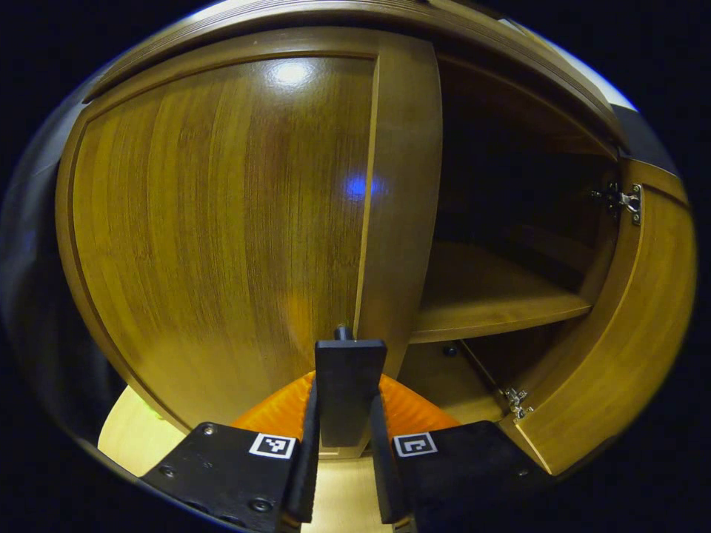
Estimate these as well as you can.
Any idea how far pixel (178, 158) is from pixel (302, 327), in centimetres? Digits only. 12.2
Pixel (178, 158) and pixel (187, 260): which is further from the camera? pixel (187, 260)
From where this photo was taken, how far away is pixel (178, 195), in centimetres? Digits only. 8.6
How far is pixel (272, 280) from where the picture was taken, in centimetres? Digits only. 11.1
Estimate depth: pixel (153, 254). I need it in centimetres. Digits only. 9.4
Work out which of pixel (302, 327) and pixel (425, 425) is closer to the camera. pixel (425, 425)
